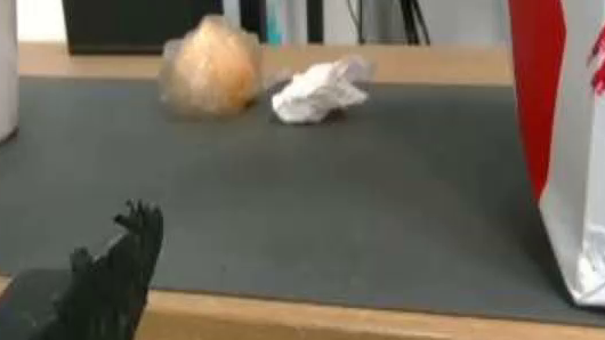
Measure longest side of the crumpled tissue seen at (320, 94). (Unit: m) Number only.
0.098
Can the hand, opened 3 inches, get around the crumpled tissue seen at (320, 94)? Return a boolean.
true
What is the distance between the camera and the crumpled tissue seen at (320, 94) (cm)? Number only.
46.5
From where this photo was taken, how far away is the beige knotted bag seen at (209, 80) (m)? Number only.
0.486
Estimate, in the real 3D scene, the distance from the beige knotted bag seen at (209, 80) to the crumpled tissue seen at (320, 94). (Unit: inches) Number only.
4.0
